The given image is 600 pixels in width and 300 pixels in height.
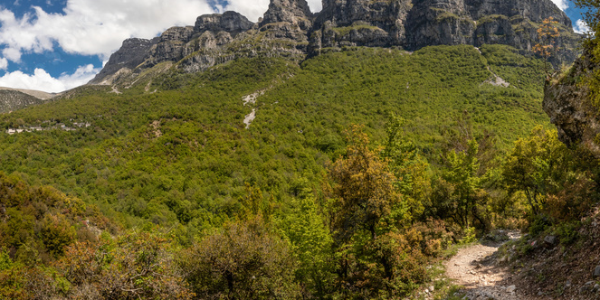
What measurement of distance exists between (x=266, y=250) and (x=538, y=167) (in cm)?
1697

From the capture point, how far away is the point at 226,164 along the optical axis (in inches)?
2954

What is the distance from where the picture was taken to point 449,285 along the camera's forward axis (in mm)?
14317

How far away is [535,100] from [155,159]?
86.6 meters

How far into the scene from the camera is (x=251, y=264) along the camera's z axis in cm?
1557

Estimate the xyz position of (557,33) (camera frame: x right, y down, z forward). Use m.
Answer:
(12.76, -5.82, 17.76)

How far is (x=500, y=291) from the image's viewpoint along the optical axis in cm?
1227

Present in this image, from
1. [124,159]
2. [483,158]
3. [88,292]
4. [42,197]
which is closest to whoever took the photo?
[88,292]

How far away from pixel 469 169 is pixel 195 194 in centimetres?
5396

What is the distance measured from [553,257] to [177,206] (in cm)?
6227

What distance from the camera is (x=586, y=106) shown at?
13133 mm

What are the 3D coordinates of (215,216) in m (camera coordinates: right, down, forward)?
(-15.70, 12.19, 62.11)

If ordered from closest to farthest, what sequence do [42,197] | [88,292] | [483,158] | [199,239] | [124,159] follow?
1. [88,292]
2. [199,239]
3. [483,158]
4. [42,197]
5. [124,159]

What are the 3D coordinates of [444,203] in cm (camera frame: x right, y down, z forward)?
(1066, 400, 2619)

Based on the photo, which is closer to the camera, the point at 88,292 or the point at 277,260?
the point at 88,292

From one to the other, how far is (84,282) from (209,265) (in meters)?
5.27

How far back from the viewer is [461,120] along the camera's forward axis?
7138cm

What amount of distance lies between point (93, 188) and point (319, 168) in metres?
45.0

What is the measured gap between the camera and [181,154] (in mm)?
76681

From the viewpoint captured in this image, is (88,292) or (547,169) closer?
(88,292)

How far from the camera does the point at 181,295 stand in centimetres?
1214

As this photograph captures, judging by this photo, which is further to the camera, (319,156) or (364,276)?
(319,156)

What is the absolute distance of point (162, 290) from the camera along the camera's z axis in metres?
11.7
